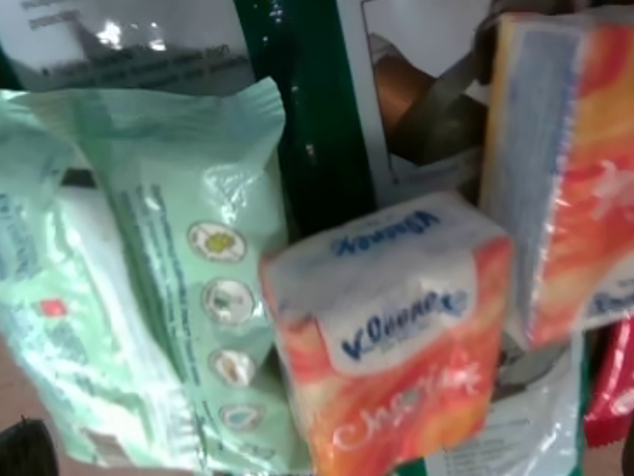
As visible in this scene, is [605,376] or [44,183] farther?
[605,376]

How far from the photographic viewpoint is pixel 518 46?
0.116m

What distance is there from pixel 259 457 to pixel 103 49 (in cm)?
11.6

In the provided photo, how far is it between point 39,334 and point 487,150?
115 millimetres

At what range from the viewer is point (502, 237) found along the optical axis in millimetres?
119

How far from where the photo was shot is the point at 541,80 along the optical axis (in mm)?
112

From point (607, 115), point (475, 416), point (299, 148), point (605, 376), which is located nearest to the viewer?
point (607, 115)

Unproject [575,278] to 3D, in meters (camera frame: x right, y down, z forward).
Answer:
(0.059, 0.009, 0.127)

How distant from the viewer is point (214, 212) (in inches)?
4.56

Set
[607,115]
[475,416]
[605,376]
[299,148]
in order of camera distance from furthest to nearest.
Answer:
1. [605,376]
2. [475,416]
3. [299,148]
4. [607,115]

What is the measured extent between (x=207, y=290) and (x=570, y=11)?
103mm

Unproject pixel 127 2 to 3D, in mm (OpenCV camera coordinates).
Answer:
(-37, -46, 113)

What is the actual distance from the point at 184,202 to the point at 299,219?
0.032m

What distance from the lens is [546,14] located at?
12.4cm

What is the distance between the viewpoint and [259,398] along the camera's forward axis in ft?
0.485

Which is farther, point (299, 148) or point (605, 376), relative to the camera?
point (605, 376)

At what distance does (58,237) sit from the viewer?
0.119 metres

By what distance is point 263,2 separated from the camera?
113 mm

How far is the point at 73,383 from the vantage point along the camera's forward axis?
147 millimetres

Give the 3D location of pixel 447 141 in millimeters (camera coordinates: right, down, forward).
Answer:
(30, -22, 131)

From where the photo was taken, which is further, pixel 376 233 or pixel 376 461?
pixel 376 461

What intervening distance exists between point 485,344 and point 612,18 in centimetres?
7.5

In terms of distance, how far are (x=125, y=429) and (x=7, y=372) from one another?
4.8 centimetres
